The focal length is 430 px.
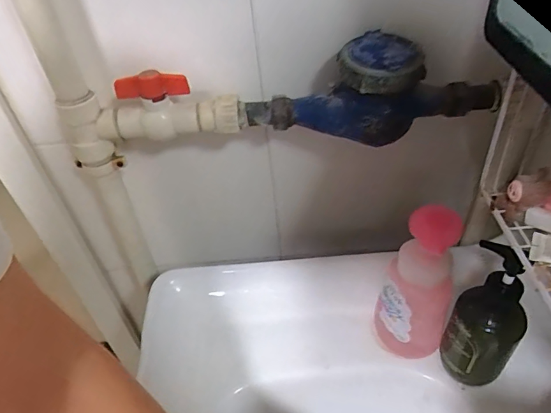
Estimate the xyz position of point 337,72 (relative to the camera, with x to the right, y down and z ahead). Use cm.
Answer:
(6.3, -13.6, 43.8)

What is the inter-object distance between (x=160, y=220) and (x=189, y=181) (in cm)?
9.4

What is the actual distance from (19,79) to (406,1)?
0.42m

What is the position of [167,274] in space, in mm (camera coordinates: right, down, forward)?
(-134, 84, 533)

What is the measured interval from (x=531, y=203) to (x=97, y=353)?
1.122ft

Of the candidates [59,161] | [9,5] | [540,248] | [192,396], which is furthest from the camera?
[59,161]

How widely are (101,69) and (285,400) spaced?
41.9 cm

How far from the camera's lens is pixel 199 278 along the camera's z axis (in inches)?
21.17

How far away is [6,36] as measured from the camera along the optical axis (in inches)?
17.61

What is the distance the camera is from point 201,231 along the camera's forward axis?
26.91 inches

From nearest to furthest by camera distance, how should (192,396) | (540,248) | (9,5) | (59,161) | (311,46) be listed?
1. (540,248)
2. (9,5)
3. (192,396)
4. (59,161)
5. (311,46)

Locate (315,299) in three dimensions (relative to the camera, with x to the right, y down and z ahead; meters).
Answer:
(0.050, 0.115, 0.535)

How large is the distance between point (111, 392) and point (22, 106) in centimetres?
38.6

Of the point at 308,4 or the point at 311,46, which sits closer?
the point at 308,4

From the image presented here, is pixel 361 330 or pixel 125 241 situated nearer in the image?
pixel 361 330

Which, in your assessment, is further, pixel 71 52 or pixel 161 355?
pixel 161 355

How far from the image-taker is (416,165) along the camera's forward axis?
52.1 centimetres

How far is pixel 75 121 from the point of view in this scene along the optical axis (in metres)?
0.45

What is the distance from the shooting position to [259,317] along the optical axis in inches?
20.75

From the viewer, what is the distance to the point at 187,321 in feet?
1.70

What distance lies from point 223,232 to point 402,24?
0.41 meters

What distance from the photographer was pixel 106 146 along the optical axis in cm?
48.3

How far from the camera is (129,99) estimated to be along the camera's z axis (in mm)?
460
